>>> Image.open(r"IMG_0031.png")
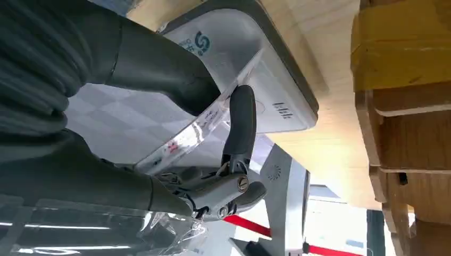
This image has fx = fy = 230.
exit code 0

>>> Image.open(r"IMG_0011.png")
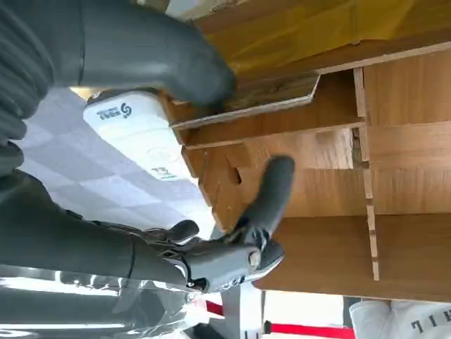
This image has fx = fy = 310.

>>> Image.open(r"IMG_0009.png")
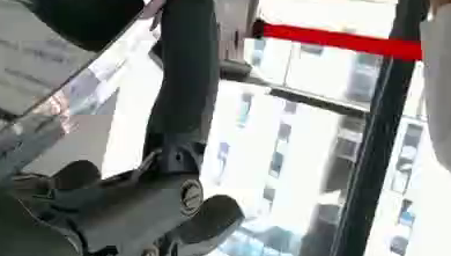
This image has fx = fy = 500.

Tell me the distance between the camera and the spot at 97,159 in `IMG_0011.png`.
Depth: 210 cm.
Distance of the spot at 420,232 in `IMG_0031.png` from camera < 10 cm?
no
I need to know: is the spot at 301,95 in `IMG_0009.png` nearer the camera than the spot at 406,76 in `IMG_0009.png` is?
no
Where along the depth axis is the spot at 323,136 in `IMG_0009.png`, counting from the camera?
Depth: 377 cm.
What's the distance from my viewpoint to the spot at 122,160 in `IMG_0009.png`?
Maybe 335 cm.
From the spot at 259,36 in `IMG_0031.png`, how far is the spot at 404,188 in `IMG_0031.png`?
~14 cm
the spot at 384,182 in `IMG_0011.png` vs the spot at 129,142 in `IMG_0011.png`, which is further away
The more distant is the spot at 129,142 in `IMG_0011.png`.
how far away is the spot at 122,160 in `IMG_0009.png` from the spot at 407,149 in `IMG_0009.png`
Somewhere around 181 cm.
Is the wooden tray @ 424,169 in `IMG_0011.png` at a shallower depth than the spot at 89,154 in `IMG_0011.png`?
yes
